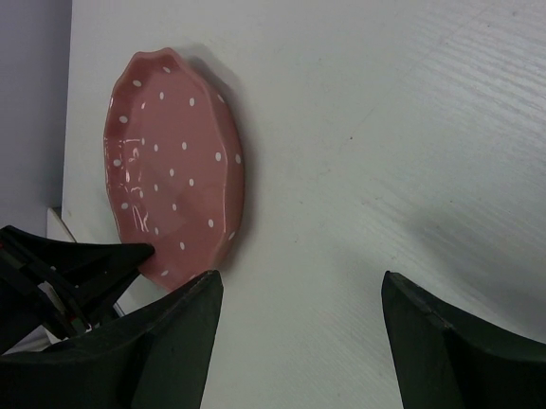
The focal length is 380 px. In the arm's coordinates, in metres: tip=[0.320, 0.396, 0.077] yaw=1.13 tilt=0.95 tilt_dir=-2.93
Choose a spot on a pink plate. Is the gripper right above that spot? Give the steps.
Pink plate: pixel (173, 155)
Spot straight below the gripper: (386, 248)
Offset right in the image ~ -0.192 m
Offset up in the image ~ 0.054 m
Image right, in the arm's axes = (cos(yaw), sin(yaw)) = (cos(1.13), sin(1.13)) = (0.427, 0.904)
Image up, in the arm's axes = (-sin(yaw), cos(yaw)) = (-0.904, 0.427)
Move = offset right * image right + offset up * image up = -0.192 * (0.427, 0.904) + 0.054 * (-0.904, 0.427) = (-0.131, -0.151) m
Goal = tip + move = (0.320, 0.396) + (-0.131, -0.151) = (0.189, 0.245) m
Distance to move = sqrt((-0.131)**2 + (-0.151)**2) = 0.200 m
Lined up (within 0.02 m)? 0.200 >= 0.02, so no
